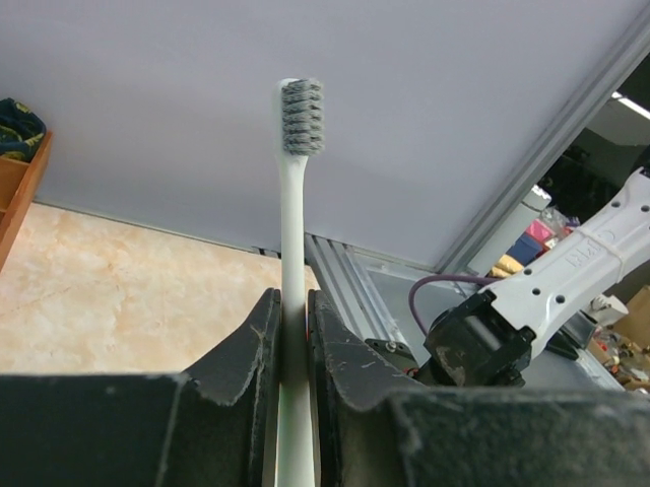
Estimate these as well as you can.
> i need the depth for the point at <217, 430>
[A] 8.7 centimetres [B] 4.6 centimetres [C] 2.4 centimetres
B
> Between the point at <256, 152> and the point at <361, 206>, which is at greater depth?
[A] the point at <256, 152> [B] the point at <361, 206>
B
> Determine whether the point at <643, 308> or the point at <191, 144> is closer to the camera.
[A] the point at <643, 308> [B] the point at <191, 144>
B
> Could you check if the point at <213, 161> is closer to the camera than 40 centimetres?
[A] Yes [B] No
B
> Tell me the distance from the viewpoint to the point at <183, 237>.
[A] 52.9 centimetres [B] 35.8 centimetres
A
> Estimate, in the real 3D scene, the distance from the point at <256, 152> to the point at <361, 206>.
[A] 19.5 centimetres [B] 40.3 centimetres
A
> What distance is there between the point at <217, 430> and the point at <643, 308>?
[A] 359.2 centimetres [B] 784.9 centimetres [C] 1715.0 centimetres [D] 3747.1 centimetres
A
